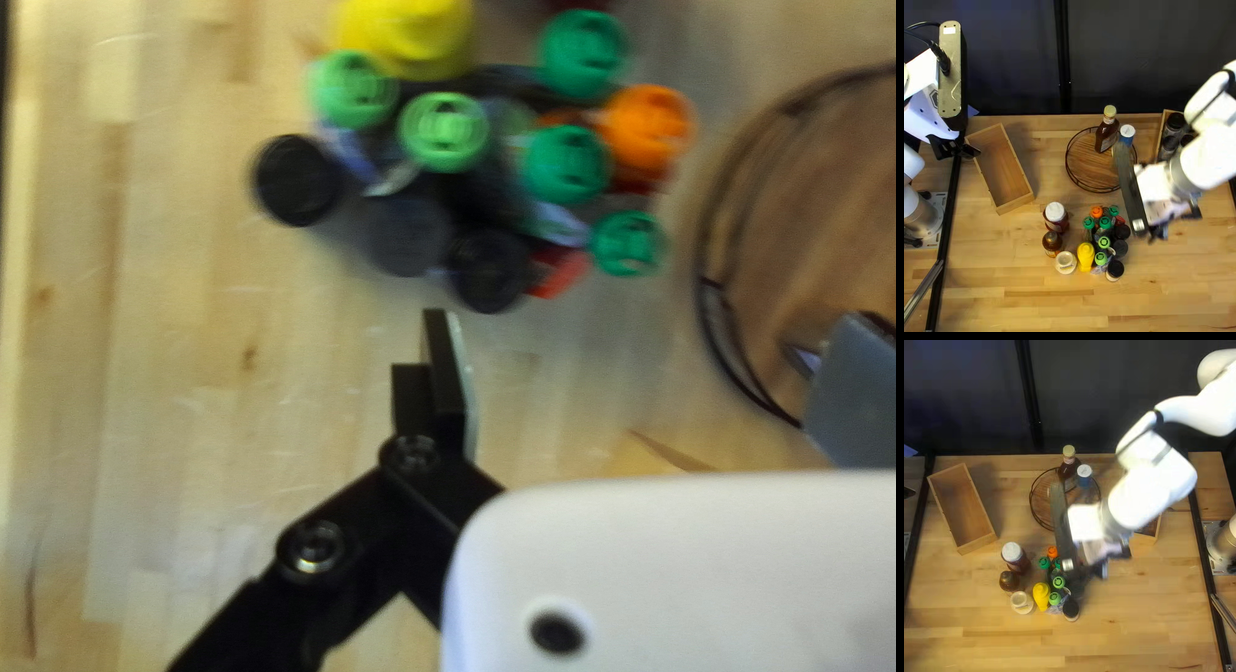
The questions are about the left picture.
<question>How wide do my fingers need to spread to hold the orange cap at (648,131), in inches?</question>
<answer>1.4 inches, roughly.</answer>
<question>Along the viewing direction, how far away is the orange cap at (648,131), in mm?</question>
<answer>The camera is 268 millimetres from the orange cap at (648,131).</answer>
